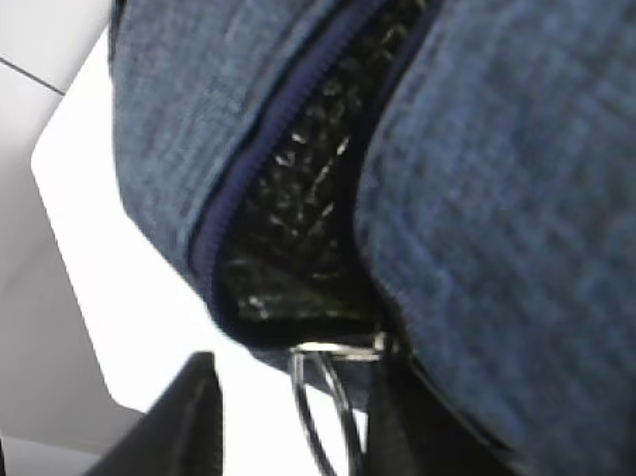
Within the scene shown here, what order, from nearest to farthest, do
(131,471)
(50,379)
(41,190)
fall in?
1. (131,471)
2. (41,190)
3. (50,379)

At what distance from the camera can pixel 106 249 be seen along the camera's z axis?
525mm

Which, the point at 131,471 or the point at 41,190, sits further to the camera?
the point at 41,190

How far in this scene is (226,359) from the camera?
36.7cm

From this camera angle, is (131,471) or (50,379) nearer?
(131,471)

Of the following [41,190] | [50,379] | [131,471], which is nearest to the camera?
[131,471]

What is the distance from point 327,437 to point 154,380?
15.3cm

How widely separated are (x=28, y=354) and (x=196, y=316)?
53.7cm

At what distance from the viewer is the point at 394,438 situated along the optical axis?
0.091 m

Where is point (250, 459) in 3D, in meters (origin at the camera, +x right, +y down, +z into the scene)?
(-0.032, 0.105, 0.325)

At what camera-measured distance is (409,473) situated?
0.267 ft

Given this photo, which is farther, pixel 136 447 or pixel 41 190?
pixel 41 190

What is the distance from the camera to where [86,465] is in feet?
3.147

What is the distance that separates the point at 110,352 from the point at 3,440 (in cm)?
52.9

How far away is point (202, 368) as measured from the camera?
0.106 meters

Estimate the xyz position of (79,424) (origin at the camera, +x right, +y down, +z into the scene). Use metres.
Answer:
(-0.326, 0.255, 0.934)

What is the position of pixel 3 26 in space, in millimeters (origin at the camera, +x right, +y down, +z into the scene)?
(-316, -213, 695)

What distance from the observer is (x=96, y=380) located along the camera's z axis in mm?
914

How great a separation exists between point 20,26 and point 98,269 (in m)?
0.327

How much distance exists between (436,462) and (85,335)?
85.4cm

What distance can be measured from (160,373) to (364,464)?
31.6 centimetres

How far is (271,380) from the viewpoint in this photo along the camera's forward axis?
13.14 inches

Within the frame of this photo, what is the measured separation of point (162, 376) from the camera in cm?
40.5
